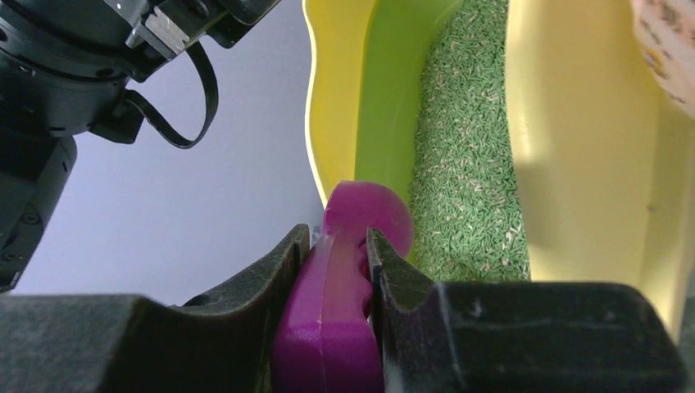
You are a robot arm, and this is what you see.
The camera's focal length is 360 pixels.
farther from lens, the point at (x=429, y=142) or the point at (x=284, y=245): point at (x=429, y=142)
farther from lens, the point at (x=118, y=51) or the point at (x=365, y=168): point at (x=365, y=168)
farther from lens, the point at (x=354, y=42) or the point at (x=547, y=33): point at (x=354, y=42)
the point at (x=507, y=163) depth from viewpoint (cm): 27.9
